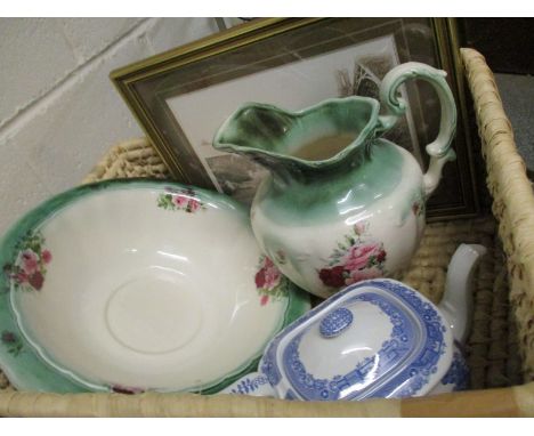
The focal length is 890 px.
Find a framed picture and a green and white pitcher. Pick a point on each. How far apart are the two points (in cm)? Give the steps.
Framed picture: pixel (296, 83), depth: about 93.4 cm
Green and white pitcher: pixel (339, 182), depth: about 84.0 cm
Offset across the image: about 11.3 cm
Depth offset = 93.4 - 84.0 = 9.4 cm
Straight-line distance = sqrt(offset across the image^2 + depth offset^2) = sqrt(11.3^2 + 9.4^2) = 14.7 cm
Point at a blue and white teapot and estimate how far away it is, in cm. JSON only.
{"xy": [371, 342], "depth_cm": 79.3}
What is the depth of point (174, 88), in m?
0.97
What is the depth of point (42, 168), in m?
1.16
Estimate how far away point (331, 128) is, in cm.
88.0
